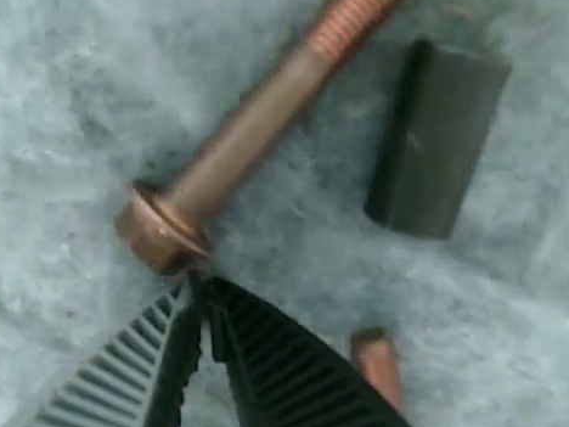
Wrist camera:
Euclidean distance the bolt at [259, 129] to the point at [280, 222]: 0.023 metres
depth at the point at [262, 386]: 0.094 metres
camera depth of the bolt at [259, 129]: 0.109 metres
